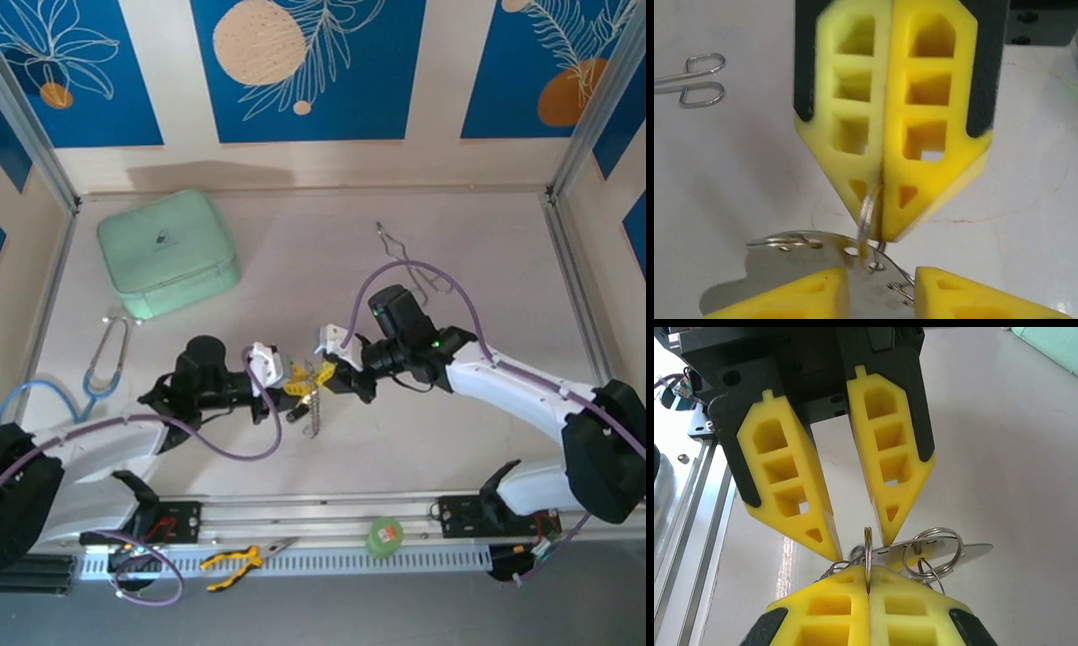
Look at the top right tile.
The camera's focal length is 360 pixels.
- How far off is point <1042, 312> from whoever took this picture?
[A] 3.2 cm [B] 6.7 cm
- B
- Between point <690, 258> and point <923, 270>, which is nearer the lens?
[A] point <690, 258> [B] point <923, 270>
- B
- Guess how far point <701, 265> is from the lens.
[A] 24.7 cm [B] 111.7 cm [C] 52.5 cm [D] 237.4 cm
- A
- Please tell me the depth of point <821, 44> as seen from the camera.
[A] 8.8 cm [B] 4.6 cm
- A
